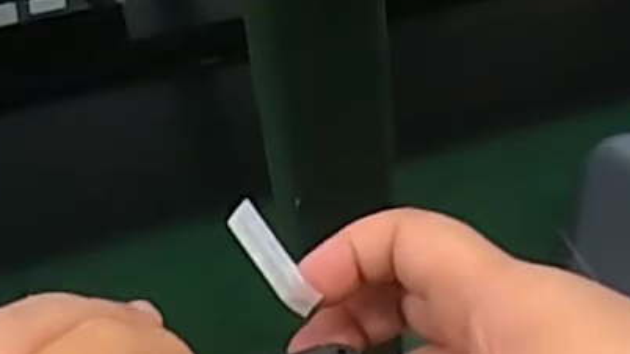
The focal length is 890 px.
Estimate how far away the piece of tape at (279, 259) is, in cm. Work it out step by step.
Opposite edges: (235, 208), (311, 313)
Actual span ≈ 3.5 cm
Span in the image = √((311 - 235)² + (313 - 208)²) = 130 px
Depth = focal length · actual span / span in the image = 890 · 3.5 / 130 = 24.0 cm
